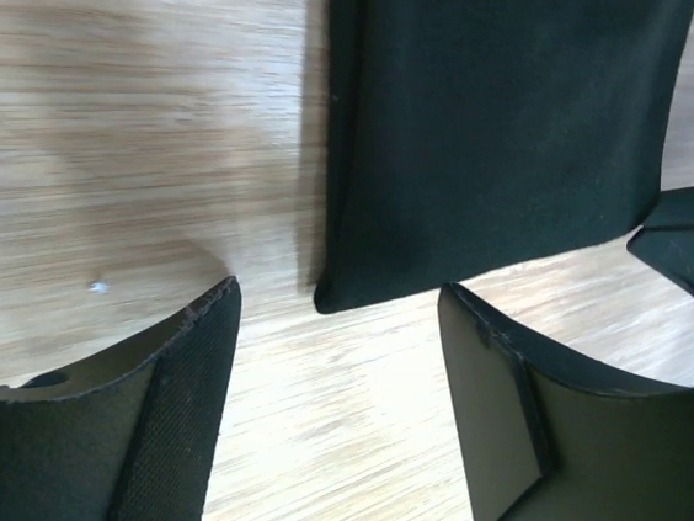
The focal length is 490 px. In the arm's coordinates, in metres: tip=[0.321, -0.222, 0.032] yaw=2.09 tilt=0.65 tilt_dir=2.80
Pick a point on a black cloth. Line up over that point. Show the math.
Black cloth: at (503, 59)
Spot straight below the gripper: (323, 268)
Gap right in the image ≈ 0.063 m
Gap up in the image ≈ 0.063 m
Image right, in the arm's axes = (cos(yaw), sin(yaw)) = (cos(2.09), sin(2.09)) = (-0.496, 0.868)
Image up, in the arm's axes = (-sin(yaw), cos(yaw)) = (-0.868, -0.496)
Move = gap right * image right + gap up * image up = 0.063 * (-0.496, 0.868) + 0.063 * (-0.868, -0.496) = (-0.086, 0.023) m
New position = tip + move = (0.321, -0.222) + (-0.086, 0.023) = (0.235, -0.199) m
Length of the move = sqrt((-0.086)^2 + 0.023^2) = 0.089 m
Lined up already (within 0.02 m)? 0.089 >= 0.02, so no
